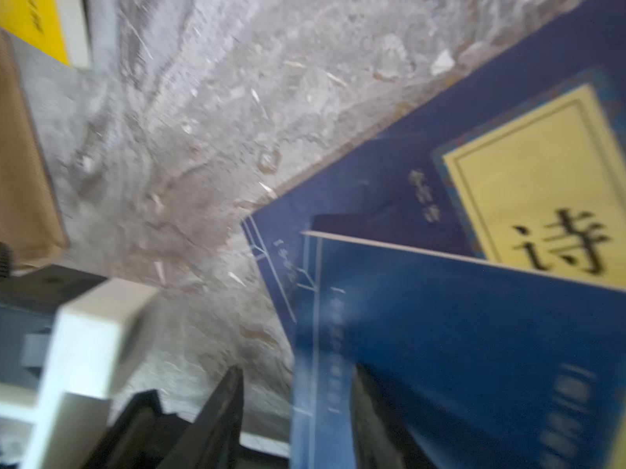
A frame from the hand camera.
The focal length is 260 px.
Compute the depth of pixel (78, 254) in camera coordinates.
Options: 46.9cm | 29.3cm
29.3cm

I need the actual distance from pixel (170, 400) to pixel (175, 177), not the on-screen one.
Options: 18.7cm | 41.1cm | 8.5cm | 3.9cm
18.7cm

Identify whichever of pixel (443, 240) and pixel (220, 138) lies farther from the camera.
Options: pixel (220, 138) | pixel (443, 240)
pixel (220, 138)

